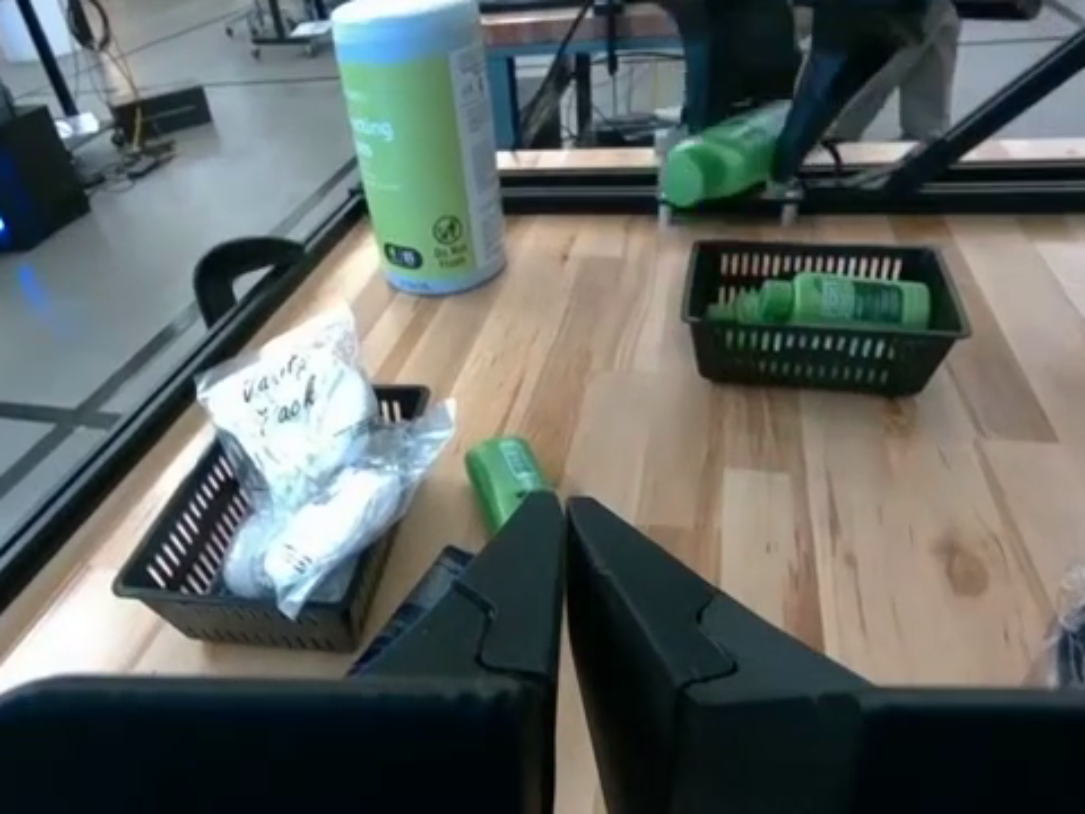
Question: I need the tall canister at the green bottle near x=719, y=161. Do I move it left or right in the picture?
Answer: right

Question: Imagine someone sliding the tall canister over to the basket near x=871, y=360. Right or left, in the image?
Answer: right

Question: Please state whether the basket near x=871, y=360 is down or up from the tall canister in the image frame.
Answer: down

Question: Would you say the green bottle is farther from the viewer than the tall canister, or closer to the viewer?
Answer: closer

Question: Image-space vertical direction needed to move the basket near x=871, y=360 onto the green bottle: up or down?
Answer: up

